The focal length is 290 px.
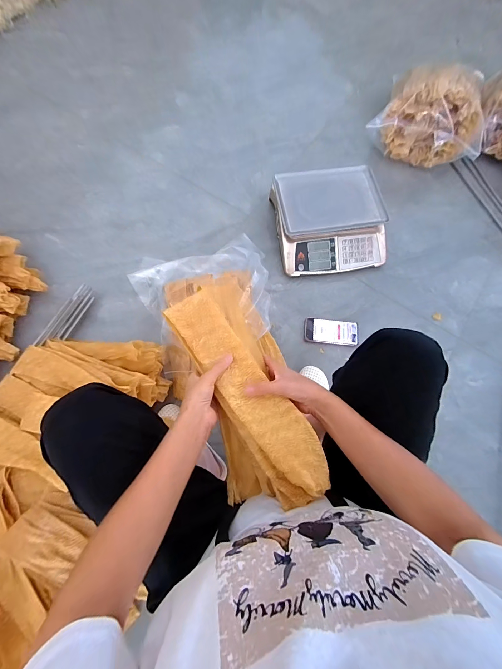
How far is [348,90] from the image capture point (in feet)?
4.037

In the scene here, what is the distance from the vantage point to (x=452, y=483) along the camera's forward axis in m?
0.743

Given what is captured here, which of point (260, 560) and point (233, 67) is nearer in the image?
point (260, 560)

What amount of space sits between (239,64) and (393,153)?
848mm

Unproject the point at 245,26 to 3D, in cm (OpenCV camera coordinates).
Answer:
(-3.0, -166.3, 154.9)

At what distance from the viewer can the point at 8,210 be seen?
952 millimetres

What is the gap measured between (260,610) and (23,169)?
140.1 cm

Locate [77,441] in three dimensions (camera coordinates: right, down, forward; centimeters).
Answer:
(-22.6, 13.9, 37.4)

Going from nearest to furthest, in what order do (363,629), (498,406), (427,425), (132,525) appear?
(363,629), (132,525), (427,425), (498,406)

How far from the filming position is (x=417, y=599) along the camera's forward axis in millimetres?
205

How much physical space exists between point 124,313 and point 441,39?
2.127m

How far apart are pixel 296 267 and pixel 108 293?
1.950 feet

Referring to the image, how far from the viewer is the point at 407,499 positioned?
35.6 centimetres

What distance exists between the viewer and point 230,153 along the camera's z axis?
41.86 inches

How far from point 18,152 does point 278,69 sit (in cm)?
114.6

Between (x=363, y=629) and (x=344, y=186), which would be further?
(x=344, y=186)

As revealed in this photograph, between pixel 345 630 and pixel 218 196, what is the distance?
3.457 feet

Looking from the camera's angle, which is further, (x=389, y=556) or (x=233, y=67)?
(x=233, y=67)

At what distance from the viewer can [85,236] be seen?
949 millimetres

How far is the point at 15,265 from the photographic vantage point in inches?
32.59

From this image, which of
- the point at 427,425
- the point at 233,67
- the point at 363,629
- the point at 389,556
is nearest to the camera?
the point at 363,629

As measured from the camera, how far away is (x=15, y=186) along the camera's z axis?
0.996m

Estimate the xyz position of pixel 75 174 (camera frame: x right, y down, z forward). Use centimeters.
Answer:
(-62.2, -56.8, 101.8)
